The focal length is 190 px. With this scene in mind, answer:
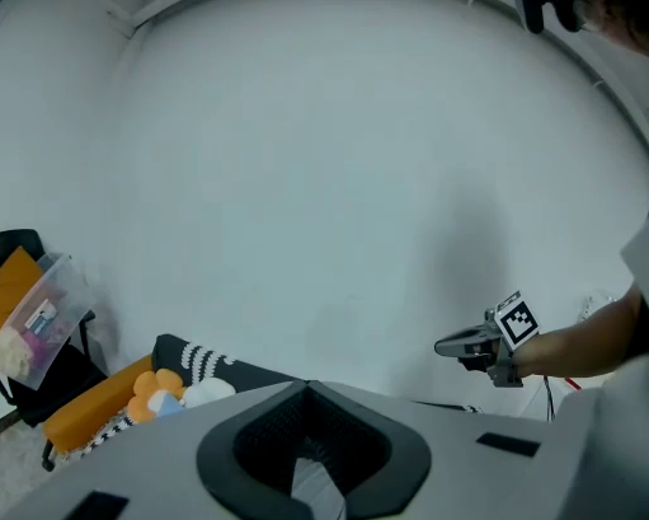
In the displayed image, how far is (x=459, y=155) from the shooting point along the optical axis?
554 mm

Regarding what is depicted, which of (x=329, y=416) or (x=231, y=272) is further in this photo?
(x=231, y=272)

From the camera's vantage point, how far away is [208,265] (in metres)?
0.653

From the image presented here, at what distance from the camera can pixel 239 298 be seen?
2.142 feet

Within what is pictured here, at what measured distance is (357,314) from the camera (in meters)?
0.622

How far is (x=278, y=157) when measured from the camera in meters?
0.603

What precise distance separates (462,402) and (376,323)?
0.581 metres

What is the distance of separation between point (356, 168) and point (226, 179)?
0.447m

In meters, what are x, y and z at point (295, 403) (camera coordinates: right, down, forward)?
(-0.014, 0.074, 0.082)

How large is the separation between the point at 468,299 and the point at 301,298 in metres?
0.581

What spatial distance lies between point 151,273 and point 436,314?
3.910ft

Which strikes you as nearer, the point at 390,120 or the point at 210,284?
the point at 390,120

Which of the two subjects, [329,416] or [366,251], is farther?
[366,251]

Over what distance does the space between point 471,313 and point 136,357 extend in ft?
5.655

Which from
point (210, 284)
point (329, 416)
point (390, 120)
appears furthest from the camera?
point (210, 284)

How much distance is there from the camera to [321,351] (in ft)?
2.100

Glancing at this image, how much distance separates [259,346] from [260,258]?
0.340 m

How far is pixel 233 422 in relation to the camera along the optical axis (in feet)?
0.171

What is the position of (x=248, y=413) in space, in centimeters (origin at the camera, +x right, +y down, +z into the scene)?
(-3.1, 6.3, 6.0)

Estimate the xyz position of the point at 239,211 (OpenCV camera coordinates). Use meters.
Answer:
(-0.293, -0.175, 0.629)

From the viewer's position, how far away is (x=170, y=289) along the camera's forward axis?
2.229 ft

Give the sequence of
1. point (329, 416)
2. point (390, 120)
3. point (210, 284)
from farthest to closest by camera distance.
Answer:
point (210, 284)
point (390, 120)
point (329, 416)

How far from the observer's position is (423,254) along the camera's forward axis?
59.1 cm
